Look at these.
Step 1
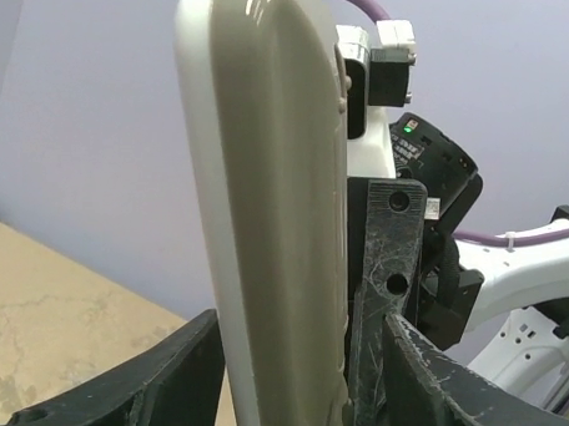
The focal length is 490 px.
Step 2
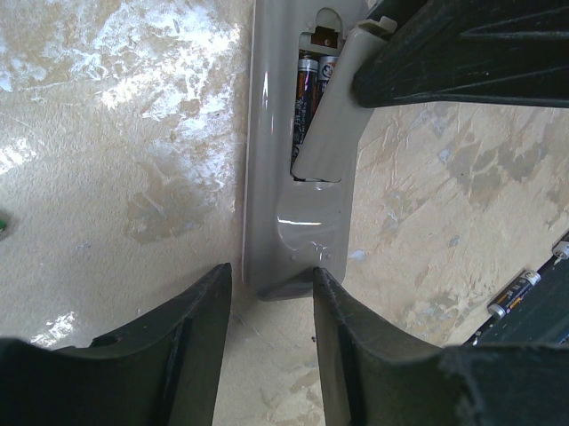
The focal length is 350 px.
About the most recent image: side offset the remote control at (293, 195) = right by 0.4 in
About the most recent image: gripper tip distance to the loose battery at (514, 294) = 7.2 in
